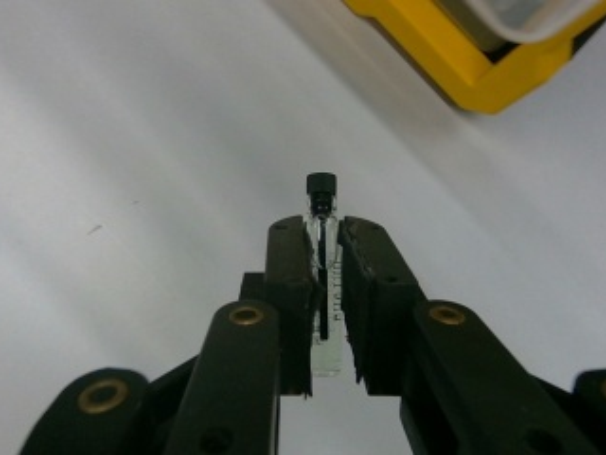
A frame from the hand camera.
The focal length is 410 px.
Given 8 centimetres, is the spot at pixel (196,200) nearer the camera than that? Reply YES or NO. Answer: NO
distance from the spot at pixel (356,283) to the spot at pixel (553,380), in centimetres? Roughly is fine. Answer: 17 centimetres
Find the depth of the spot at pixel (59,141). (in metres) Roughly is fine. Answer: 0.17 metres
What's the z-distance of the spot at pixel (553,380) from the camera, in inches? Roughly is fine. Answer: 8 inches
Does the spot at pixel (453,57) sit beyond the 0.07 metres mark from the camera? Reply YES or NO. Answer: YES
